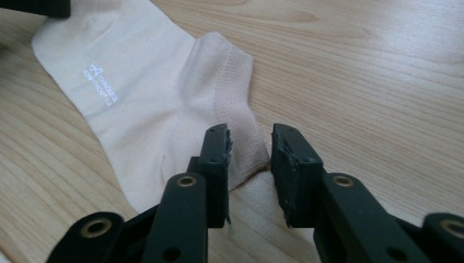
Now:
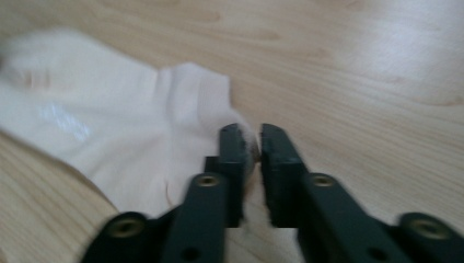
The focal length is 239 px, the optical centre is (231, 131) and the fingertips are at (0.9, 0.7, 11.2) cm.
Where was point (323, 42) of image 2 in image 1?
[368, 21]
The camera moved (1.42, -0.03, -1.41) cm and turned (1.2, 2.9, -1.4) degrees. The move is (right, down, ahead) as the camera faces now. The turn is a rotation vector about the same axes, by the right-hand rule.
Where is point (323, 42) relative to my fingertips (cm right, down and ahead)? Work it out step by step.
In image 1: (368, 21)
Lens distortion: small
With the camera's turn undone = (368, 21) rotated by (-1.2, -2.9, 1.4) degrees = (354, 33)
Shift in x = 354 - 323 = 31 px
Pixels from centre = 354 - 231 = 123 px
Depth = (focal length * move right - pixels from centre * move ahead) / shift = (239 * 1.42 - 123 * (-1.41)) / 31 = (339.38 - (-173.43)) / 31 = 512.81 / 31 = 16.5 cm
Right of the camera = (x - centre x) * depth / focal length = (323 - 231) * 16.5 / 239 = 6.4 cm
Down from the camera = (y - centre y) * depth / focal length = (42 - 131) * 16.5 / 239 = -6.1 cm
Offset = (right, down, depth) - fingertips = (6.4, -6.1, 16.5) - (0.9, 0.7, 11.2) = (5.5, -6.8, 5.3) cm
Between the fingers? no
